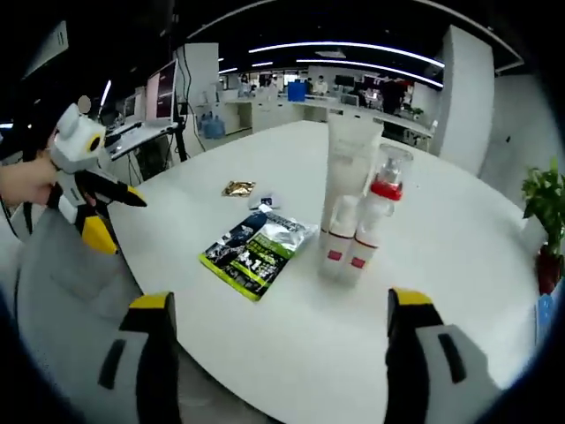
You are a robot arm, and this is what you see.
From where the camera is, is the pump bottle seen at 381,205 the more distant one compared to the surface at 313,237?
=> no
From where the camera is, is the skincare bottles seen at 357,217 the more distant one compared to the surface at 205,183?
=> no
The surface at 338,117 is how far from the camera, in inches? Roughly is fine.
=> 7 inches
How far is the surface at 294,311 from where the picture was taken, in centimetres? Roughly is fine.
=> 19 centimetres
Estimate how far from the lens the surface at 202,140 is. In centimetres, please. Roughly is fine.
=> 325 centimetres
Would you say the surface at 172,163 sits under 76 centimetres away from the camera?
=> no
